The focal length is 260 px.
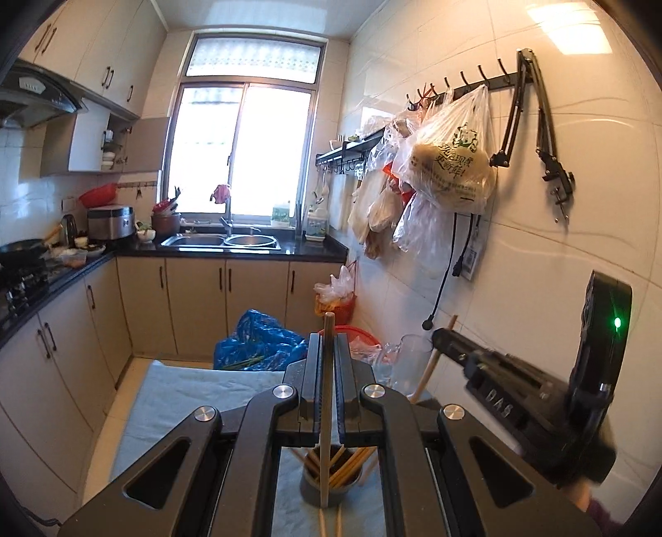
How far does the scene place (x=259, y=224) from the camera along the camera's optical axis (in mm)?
1920

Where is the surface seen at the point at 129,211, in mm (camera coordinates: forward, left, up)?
(1180, 1233, 398)

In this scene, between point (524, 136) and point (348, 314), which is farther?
point (348, 314)

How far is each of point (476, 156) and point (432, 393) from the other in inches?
28.52

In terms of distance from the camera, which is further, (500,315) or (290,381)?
(500,315)

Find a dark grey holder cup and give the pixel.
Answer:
(327, 490)

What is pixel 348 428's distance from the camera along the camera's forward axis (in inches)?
2.66

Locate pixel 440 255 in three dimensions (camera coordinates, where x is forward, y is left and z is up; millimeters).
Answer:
(710, -334, 62)

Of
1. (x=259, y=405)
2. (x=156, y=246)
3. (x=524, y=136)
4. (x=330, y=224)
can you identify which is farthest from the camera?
(x=330, y=224)

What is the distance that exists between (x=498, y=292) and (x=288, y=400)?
0.636 m

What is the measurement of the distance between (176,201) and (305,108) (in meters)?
1.240

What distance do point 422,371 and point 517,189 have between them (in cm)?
49.8

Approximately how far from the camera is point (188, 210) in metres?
1.750

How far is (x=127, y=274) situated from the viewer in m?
1.175

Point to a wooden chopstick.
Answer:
(328, 397)

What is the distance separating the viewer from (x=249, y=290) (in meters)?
1.434

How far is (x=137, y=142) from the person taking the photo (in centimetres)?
132.7

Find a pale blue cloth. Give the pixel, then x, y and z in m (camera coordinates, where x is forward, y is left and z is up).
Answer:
(186,397), at (0.449, 0.311, -0.266)

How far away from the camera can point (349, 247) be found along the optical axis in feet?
4.956

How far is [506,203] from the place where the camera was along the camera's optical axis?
1.652ft
